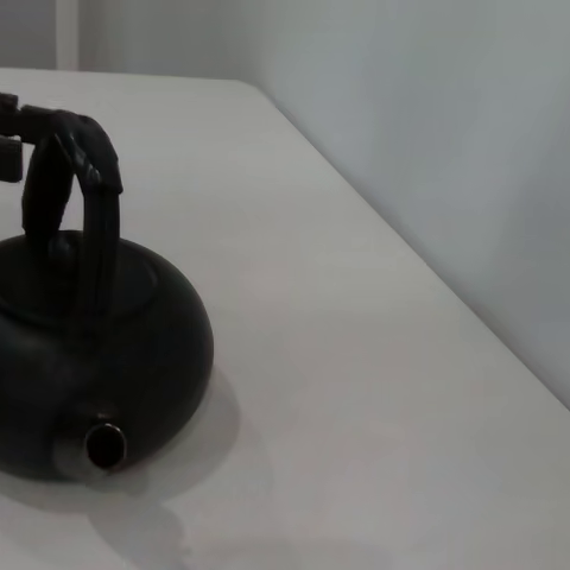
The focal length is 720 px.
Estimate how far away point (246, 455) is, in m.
0.38
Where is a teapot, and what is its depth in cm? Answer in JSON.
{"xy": [78, 356], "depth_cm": 29.5}
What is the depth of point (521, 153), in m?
0.48
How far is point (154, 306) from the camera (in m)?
0.33
